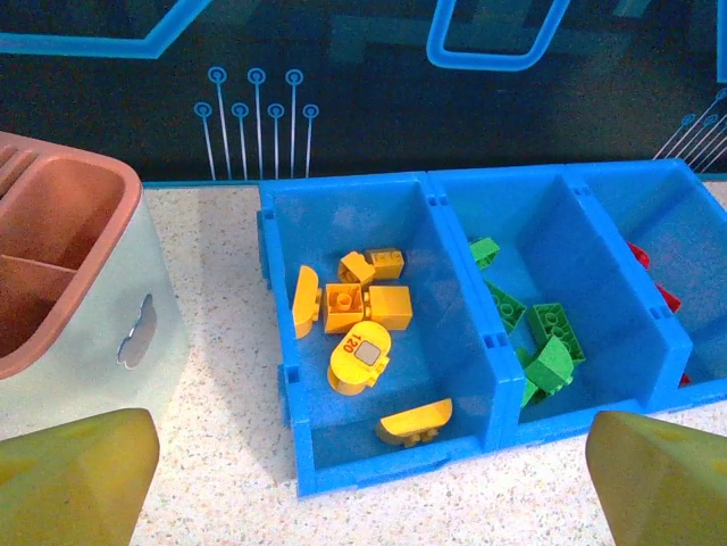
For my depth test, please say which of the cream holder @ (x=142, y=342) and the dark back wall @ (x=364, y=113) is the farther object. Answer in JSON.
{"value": "dark back wall"}
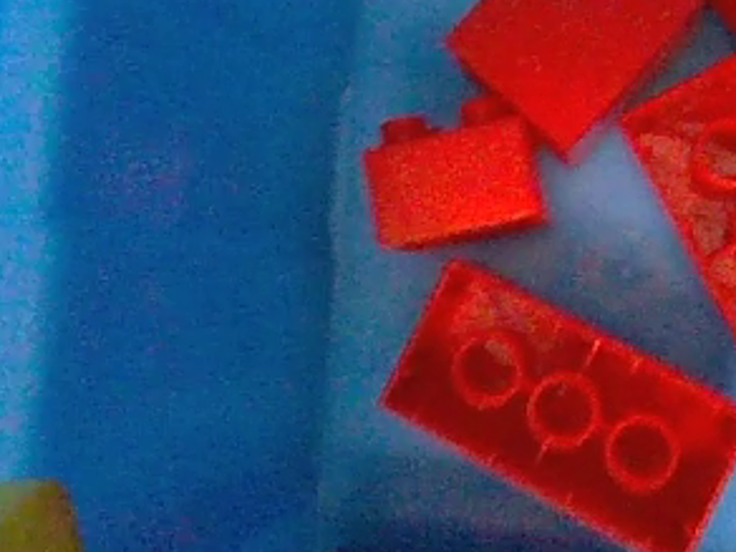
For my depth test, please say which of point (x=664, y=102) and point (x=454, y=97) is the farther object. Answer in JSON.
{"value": "point (x=454, y=97)"}
